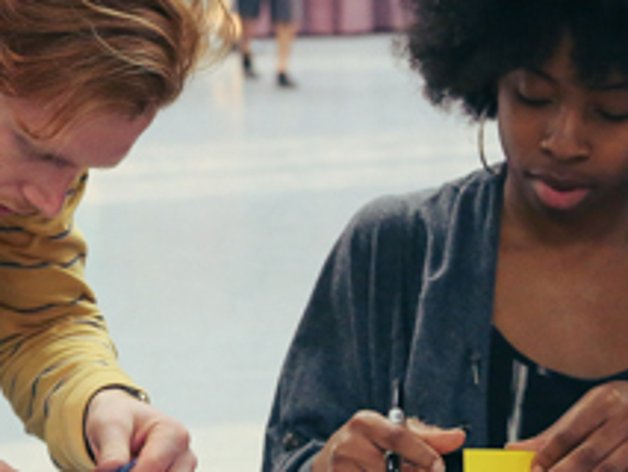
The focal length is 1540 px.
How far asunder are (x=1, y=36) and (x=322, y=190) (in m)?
4.17

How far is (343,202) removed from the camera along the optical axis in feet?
17.3

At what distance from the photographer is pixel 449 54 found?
5.77ft

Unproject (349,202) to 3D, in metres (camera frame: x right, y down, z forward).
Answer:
(0.12, -0.12, 5.26)

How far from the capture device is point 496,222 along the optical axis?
5.65 feet

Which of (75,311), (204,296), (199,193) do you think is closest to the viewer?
(75,311)

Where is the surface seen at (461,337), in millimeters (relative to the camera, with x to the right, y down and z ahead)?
(157, 108, 1673)

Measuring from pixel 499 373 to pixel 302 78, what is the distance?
22.3ft

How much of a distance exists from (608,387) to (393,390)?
36 cm

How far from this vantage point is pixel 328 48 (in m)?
9.92

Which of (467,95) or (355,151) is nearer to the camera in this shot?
(467,95)

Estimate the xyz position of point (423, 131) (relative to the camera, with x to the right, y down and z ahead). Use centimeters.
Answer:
(46, -44, 651)

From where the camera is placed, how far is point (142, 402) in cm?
152

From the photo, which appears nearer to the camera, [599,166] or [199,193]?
[599,166]

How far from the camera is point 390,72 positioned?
854 cm

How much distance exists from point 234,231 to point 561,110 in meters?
3.37

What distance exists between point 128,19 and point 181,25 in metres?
0.07

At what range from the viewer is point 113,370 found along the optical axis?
1.57 metres

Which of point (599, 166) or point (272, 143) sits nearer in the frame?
point (599, 166)

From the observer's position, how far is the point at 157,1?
1.33 metres

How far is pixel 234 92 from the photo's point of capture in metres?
7.95

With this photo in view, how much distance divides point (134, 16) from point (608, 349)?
0.68 m

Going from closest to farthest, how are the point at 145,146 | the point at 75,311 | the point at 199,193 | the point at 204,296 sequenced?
the point at 75,311 → the point at 204,296 → the point at 199,193 → the point at 145,146
